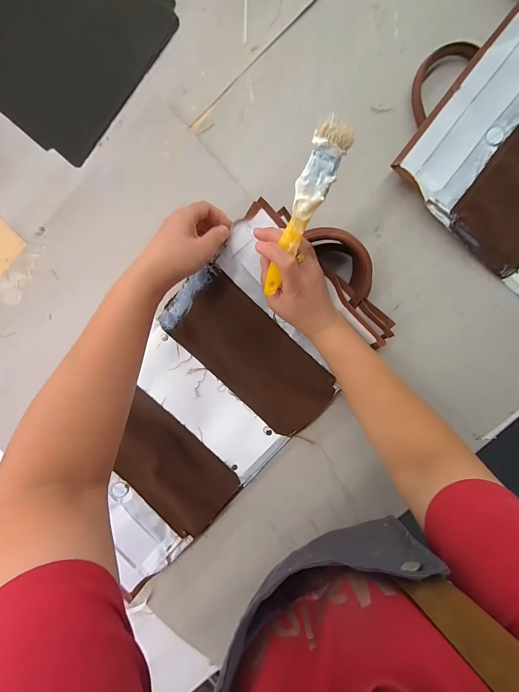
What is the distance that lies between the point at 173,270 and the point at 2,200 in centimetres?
33.3

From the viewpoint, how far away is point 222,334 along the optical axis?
38.2 cm

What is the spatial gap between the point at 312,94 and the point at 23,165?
0.402 m

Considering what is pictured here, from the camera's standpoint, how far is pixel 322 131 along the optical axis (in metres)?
0.210

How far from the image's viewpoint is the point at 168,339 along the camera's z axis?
1.308 feet

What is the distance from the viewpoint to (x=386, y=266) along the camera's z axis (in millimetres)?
390

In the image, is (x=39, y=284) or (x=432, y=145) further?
(x=39, y=284)

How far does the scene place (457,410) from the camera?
0.406m

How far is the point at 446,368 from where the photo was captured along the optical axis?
1.339ft

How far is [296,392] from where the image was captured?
1.271ft

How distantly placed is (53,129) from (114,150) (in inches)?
3.42

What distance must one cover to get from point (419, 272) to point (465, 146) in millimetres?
160

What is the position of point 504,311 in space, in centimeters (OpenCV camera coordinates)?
(34.0, -4.7, 39.3)

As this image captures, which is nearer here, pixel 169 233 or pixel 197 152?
pixel 169 233

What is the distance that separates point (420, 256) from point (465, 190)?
9.2 centimetres

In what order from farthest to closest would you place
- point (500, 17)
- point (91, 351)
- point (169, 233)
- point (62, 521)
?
1. point (500, 17)
2. point (169, 233)
3. point (91, 351)
4. point (62, 521)

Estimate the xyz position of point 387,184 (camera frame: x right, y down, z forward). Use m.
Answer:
(0.168, -0.212, 0.373)

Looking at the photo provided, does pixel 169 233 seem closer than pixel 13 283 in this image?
Yes

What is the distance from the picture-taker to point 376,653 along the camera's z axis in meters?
0.176

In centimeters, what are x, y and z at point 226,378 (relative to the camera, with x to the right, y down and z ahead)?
(-4.7, 4.6, 40.1)

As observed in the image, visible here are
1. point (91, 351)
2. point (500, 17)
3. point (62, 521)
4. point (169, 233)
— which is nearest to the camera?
point (62, 521)

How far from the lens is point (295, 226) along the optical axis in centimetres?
25.4

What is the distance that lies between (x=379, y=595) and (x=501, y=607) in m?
0.071
